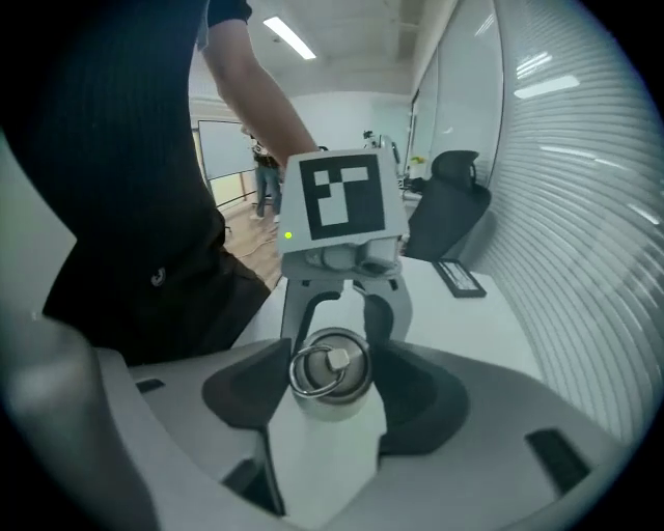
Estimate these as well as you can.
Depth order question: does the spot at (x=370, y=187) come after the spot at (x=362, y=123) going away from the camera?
Nope.
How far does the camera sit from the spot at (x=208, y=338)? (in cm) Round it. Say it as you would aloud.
Nineteen centimetres.
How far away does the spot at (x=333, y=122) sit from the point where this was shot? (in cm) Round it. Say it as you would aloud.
Two hundred eighty-seven centimetres.
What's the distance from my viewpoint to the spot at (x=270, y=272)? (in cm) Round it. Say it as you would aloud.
One hundred sixty-two centimetres.
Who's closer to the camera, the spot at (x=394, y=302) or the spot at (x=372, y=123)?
The spot at (x=394, y=302).
